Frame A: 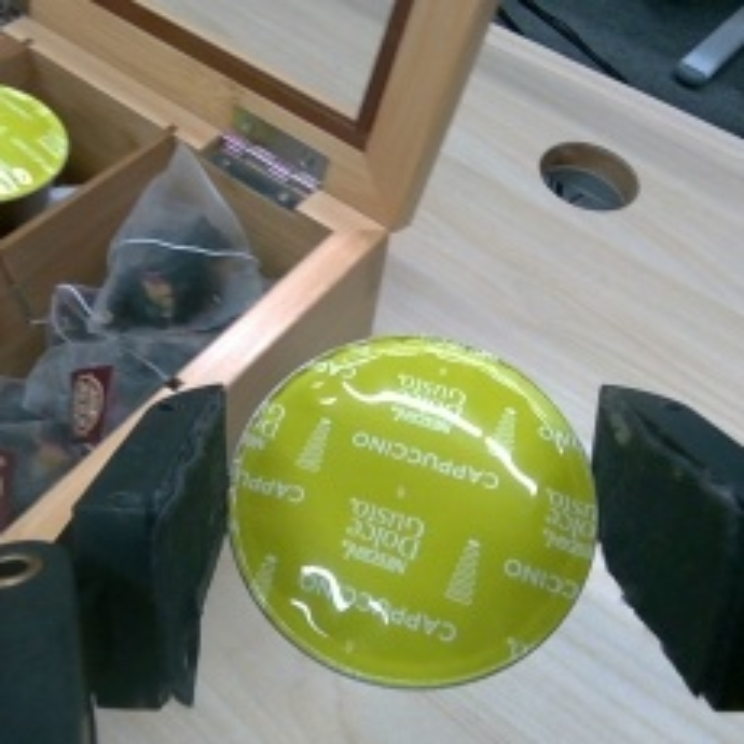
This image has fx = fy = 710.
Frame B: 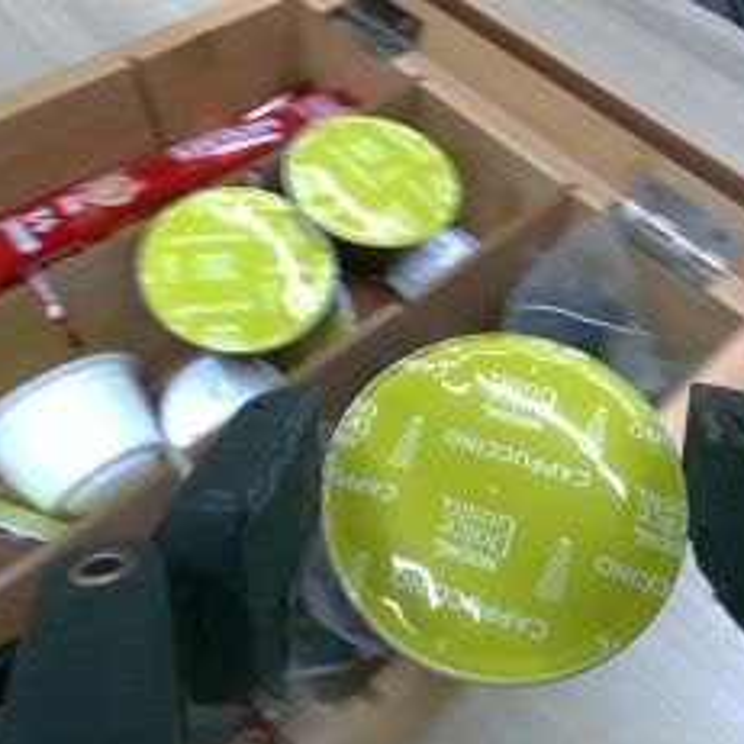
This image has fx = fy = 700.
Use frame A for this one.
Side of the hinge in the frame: left.
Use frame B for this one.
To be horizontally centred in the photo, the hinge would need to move left.
